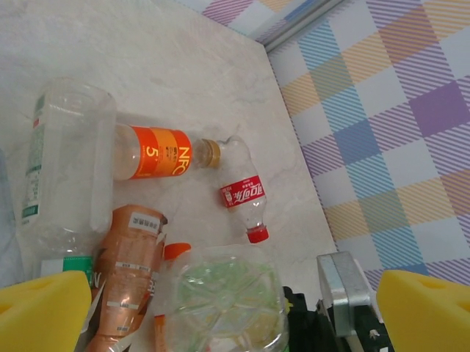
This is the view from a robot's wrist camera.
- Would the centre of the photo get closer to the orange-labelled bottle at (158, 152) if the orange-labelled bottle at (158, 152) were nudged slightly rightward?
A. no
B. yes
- B.
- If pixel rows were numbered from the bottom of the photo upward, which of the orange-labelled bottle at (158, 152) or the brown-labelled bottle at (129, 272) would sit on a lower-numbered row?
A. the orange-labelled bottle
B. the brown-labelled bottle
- B.
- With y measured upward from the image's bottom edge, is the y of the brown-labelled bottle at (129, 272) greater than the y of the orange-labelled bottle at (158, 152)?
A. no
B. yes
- A.
